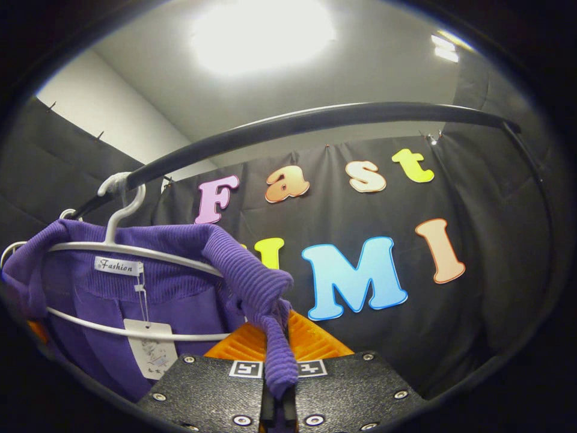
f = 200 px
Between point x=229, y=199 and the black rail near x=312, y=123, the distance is 972 mm.
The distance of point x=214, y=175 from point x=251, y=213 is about 474 mm.
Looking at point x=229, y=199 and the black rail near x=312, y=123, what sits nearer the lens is the black rail near x=312, y=123.
